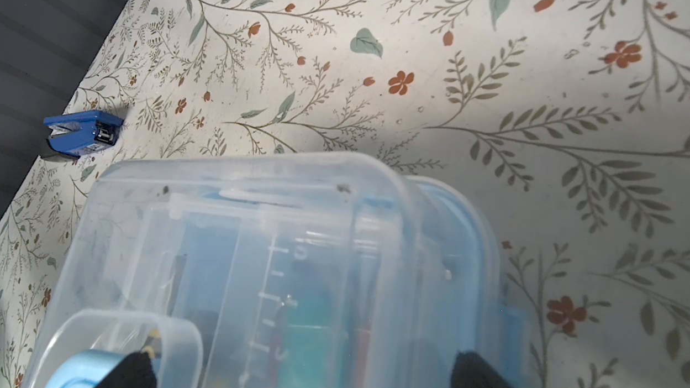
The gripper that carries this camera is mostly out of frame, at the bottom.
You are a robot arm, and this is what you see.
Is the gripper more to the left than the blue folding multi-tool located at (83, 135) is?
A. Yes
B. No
B
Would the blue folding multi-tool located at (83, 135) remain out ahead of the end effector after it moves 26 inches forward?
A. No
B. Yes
A
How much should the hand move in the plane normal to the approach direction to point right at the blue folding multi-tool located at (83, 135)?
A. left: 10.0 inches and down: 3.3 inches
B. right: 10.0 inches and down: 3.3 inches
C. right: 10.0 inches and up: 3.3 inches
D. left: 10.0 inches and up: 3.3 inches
A
